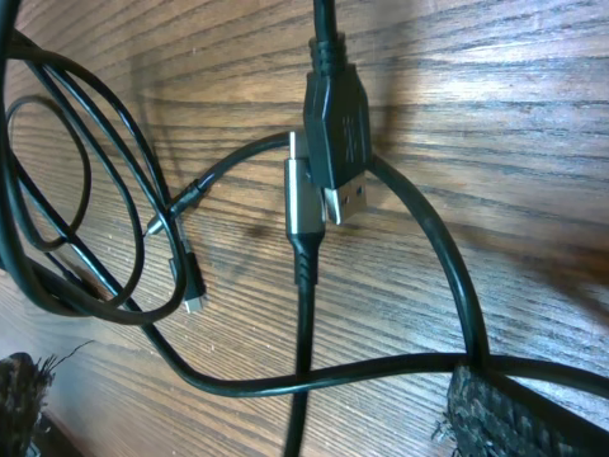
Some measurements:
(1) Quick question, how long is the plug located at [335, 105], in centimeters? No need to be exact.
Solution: About 4 cm.
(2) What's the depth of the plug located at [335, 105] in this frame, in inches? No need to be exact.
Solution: About 4 in.
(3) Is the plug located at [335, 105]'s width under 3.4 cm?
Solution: Yes.
